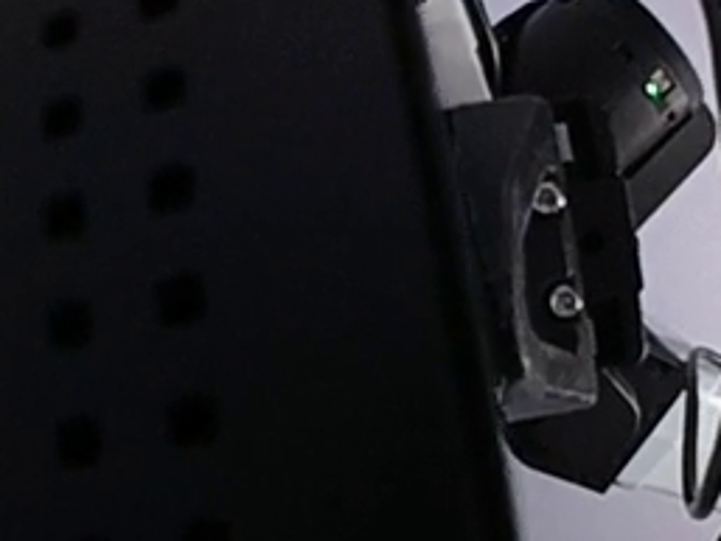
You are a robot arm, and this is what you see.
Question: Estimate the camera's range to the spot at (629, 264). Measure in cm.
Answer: 21.0

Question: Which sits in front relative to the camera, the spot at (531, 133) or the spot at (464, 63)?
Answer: spot at (531, 133)

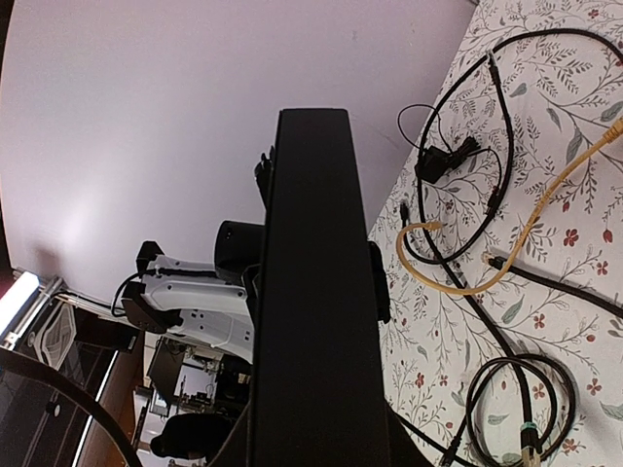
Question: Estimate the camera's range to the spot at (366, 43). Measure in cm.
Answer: 54.8

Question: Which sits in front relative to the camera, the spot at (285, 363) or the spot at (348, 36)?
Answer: spot at (285, 363)

